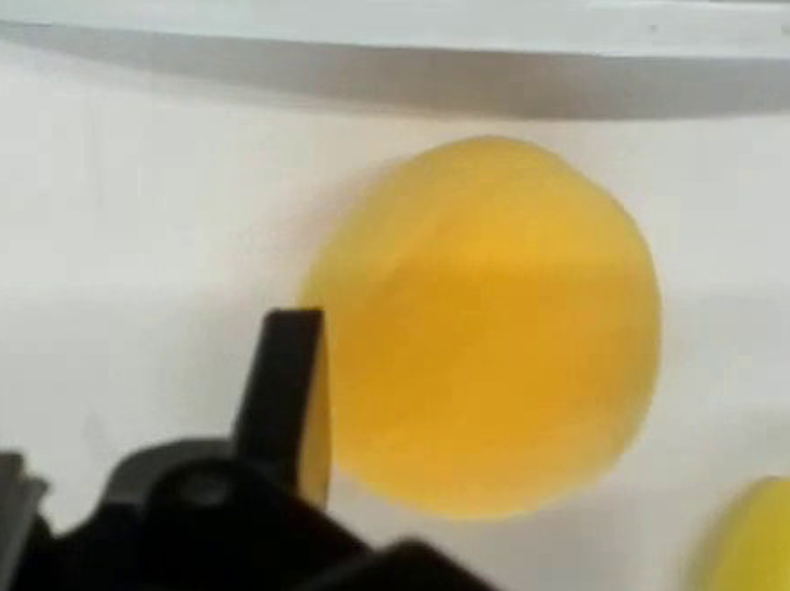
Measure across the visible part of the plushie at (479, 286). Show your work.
True span ≈ 6.6 cm
Endpoints: (450, 142), (526, 513)
Apparent span = √((526 − 450)² + (513 − 142)²) = 379 px
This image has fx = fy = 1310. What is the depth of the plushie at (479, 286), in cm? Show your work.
Depth = focal length × true span / apparent span = 1310 × 6.6 / 379 = 22.8 cm
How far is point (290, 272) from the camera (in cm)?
26.0
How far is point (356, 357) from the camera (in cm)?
22.0
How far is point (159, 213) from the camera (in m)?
0.253
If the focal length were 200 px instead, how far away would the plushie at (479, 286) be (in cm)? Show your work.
Depth = focal length × true span / apparent span = 200 × 6.6 / 379 = 3.5 cm
